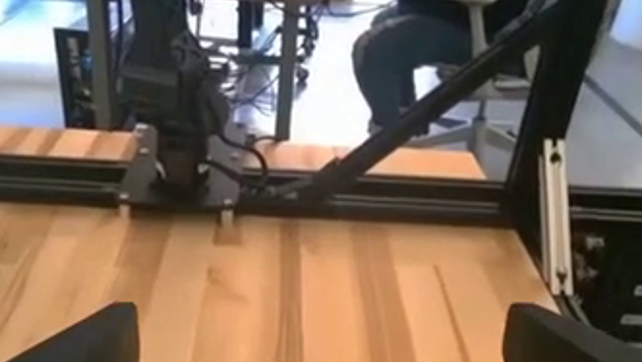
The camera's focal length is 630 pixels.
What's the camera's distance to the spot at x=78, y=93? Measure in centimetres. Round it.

252 cm from the camera.

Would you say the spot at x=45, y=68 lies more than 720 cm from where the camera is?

No

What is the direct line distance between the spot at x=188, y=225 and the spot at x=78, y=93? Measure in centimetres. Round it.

It comes to 209 cm.

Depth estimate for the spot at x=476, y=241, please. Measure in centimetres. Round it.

I'd estimate 68 cm.

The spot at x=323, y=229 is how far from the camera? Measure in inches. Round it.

Looks like 27 in.

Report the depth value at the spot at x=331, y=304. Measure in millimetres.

Roughly 564 mm.

